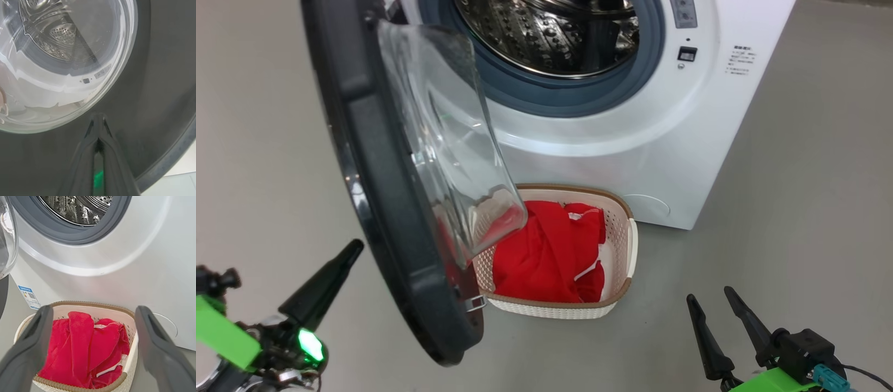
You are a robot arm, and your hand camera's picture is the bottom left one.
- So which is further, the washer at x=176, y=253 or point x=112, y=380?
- The farther one is point x=112, y=380.
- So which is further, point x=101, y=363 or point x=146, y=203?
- The farther one is point x=101, y=363.
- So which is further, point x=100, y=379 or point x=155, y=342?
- The farther one is point x=100, y=379.
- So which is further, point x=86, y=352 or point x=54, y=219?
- The farther one is point x=54, y=219.
